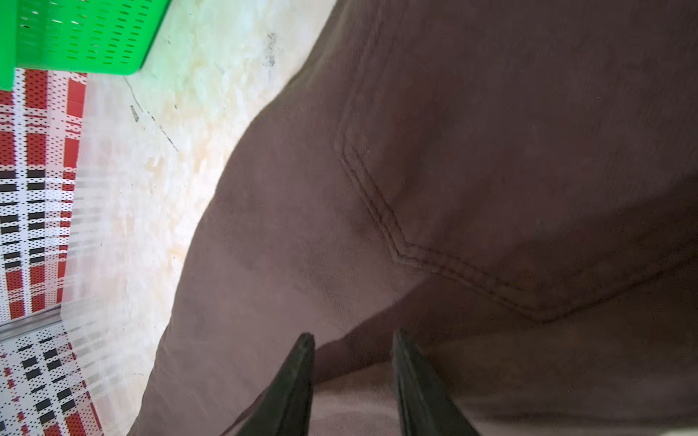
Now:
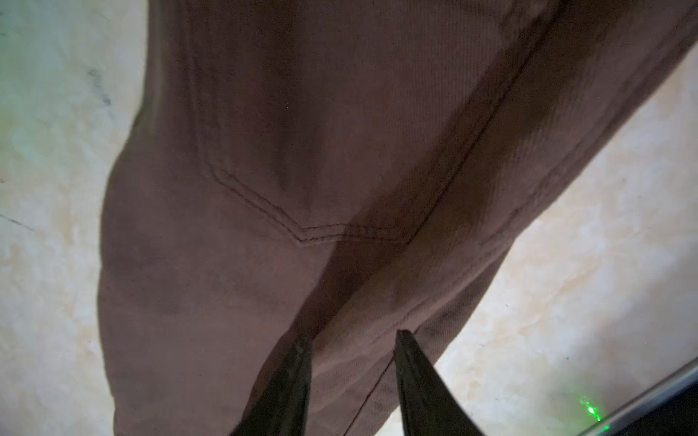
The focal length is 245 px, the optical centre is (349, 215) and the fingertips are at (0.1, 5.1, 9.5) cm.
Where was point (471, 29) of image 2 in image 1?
out of view
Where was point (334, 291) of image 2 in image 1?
[414, 329]
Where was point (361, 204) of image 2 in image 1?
[491, 244]
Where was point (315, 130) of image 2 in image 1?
[471, 136]
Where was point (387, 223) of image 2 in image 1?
[523, 283]
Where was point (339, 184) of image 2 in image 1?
[474, 208]
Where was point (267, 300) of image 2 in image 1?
[334, 299]
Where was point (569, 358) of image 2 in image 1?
out of view
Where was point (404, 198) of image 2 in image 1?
[567, 261]
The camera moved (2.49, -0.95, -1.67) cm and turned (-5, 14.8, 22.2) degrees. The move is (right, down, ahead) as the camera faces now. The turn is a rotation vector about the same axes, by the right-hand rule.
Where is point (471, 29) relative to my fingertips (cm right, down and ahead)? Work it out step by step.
Same point in image 1: out of view, so can't triangulate
Depth: about 10.6 cm
Right of the camera: about 5.3 cm
Down from the camera: about -7.5 cm
Offset = (right, down, depth) - fingertips = (5.3, -7.5, 10.6) - (0.1, 5.1, 9.5) = (5.2, -12.6, 1.1) cm
Between the fingers? no
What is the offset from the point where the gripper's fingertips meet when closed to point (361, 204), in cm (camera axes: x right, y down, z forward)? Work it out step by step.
Same point in image 1: (491, 244)
Lens distortion: small
Corrected for the turn = (491, 244) rotated by (5, -14.8, -22.2) degrees = (414, 182)
Shift in x = 414 - 361 = 53 px
Pixels from centre = 414 - 349 = 65 px
Depth = (focal length * move right - pixels from centre * move ahead) / shift = (245 * 2.49 - 65 * (-1.67)) / 53 = (610.05 - (-108.55)) / 53 = 718.6 / 53 = 13.6 cm
Right of the camera = (x - centre x) * depth / focal length = (361 - 349) * 13.6 / 245 = 0.7 cm
Down from the camera = (y - centre y) * depth / focal length = (204 - 215) * 13.6 / 245 = -0.6 cm
Offset = (right, down, depth) - fingertips = (0.7, -0.6, 13.6) - (0.1, 5.1, 9.5) = (0.6, -5.7, 4.1) cm
Between the fingers? no
